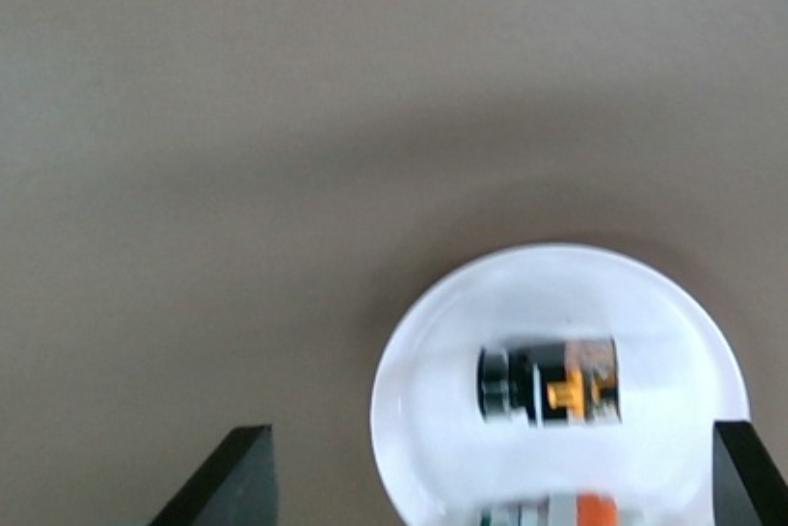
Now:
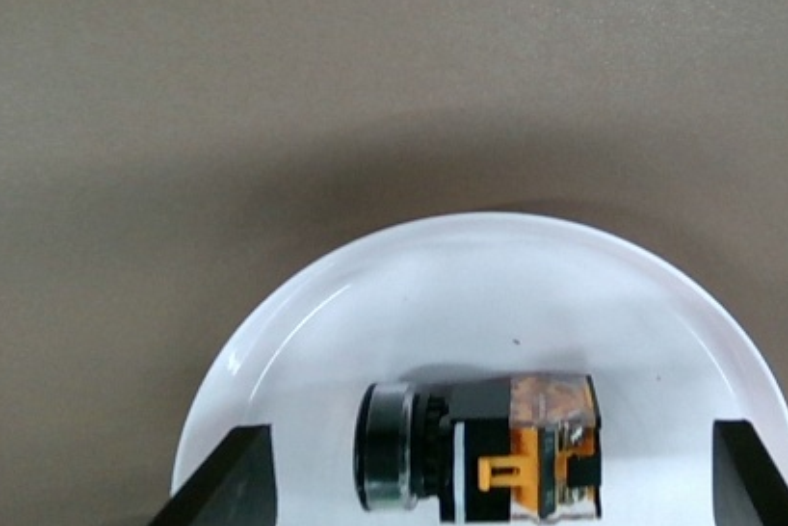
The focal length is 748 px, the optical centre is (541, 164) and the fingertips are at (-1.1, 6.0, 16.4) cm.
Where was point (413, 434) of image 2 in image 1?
[509, 376]
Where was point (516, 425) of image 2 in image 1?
[569, 370]
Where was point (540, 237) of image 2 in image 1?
[580, 258]
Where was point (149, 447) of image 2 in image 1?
[347, 390]
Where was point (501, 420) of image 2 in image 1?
[560, 367]
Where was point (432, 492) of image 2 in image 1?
[522, 406]
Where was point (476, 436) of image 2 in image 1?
[546, 377]
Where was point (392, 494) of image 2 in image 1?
[499, 410]
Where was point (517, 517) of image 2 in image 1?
[572, 423]
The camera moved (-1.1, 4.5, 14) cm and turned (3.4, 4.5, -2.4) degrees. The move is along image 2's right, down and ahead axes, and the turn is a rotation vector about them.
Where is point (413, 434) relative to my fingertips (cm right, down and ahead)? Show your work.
Same point in image 1: (509, 376)
Lens distortion: small, but there's too little parallax to triangulate reliably
Estimated depth ≈ 20.5 cm
Right of the camera = (x − centre x) × depth / focal length = (413 − 541) × 20.5 / 748 = -3.5 cm
Down from the camera = (y − centre y) × depth / focal length = (434 − 164) × 20.5 / 748 = 7.4 cm
From the fingertips = (right, down, depth) − fingertips = (-3.5, 7.4, 20.5) − (-1.1, 6.0, 16.4) = (-2.4, 1.4, 4.1) cm
Between the fingers? no
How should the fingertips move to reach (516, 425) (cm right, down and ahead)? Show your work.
Same point in image 1: (569, 370)
Lens distortion: small, but there's too little parallax to triangulate reliably
Estimated depth ≈ 20.2 cm
Right of the camera = (x − centre x) × depth / focal length = (516 − 541) × 20.2 / 748 = -0.7 cm
Down from the camera = (y − centre y) × depth / focal length = (425 − 164) × 20.2 / 748 = 7.0 cm
From the fingertips = (right, down, depth) − fingertips = (-0.7, 7.0, 20.2) − (-1.1, 6.0, 16.4) = (0.4, 1.0, 3.8) cm
Between the fingers? no
